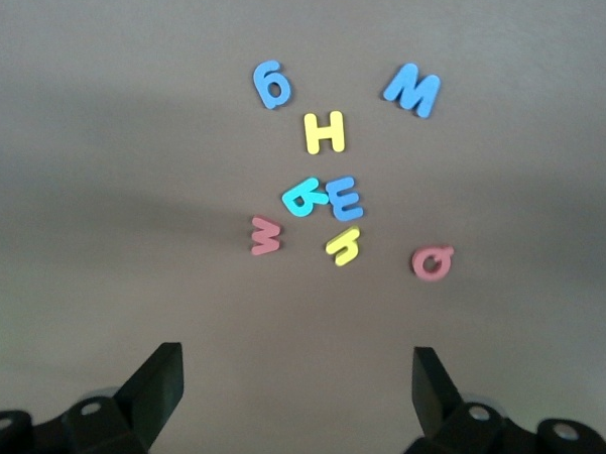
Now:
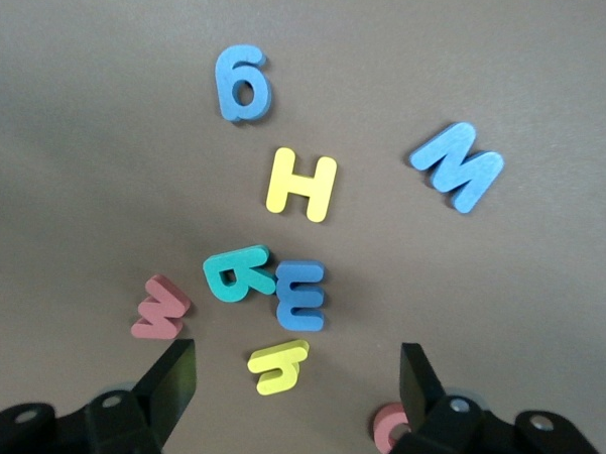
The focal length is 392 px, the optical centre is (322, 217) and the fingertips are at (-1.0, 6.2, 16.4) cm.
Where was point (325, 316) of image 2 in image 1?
[362, 206]
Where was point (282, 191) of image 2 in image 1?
[315, 139]
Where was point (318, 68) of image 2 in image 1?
[312, 59]
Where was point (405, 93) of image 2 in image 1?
[369, 56]
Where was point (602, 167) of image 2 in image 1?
[502, 61]
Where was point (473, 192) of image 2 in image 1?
[427, 103]
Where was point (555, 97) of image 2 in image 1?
[459, 28]
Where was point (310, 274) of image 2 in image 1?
[346, 184]
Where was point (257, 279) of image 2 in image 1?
[316, 197]
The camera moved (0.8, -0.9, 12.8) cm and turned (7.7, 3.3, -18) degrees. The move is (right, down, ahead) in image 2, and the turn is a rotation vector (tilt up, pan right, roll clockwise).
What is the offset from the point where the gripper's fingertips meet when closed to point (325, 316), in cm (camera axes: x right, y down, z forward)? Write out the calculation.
Match in image 1: (362, 206)
Lens distortion: small
Corrected for the turn = (362, 206) rotated by (-7.7, -3.3, 18) degrees = (333, 267)
Parallax in y = 267 - 316 = -49 px
Pixels from centre = 267 - 217 = 50 px
Depth = (focal length * move down - pixels from centre * move ahead) / parallax = (392 * (-0.9) - 50 * 12.8) / (-49) = (-352.8 - 640) / (-49) = -992.8 / (-49) = 20.3 cm
Right of the camera = (x - centre x) * depth / focal length = (325 - 322) * 20.3 / 392 = 0.2 cm
Down from the camera = (y - centre y) * depth / focal length = (316 - 217) * 20.3 / 392 = 5.1 cm
Offset = (right, down, depth) - fingertips = (0.2, 5.1, 20.3) - (-1.0, 6.2, 16.4) = (1.2, -1.1, 3.9) cm
Between the fingers? no
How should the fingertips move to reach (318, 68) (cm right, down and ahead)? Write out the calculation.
Match in image 1: (312, 59)
Lens distortion: small
Corrected for the turn = (312, 59) rotated by (-7.7, -3.3, 18) degrees = (330, 118)
Parallax in y = 118 - 68 = 50 px
Pixels from centre = 118 - 217 = -99 px
Depth = (focal length * move down - pixels from centre * move ahead) / parallax = (392 * (-0.9) - (-99) * 12.8) / 50 = (-352.8 - (-1267.2)) / 50 = 914.4 / 50 = 18.3 cm
Right of the camera = (x - centre x) * depth / focal length = (318 - 322) * 18.3 / 392 = -0.2 cm
Down from the camera = (y - centre y) * depth / focal length = (68 - 217) * 18.3 / 392 = -7.0 cm
Offset = (right, down, depth) - fingertips = (-0.2, -7.0, 18.3) - (-1.0, 6.2, 16.4) = (0.8, -13.2, 1.9) cm
Between the fingers? no
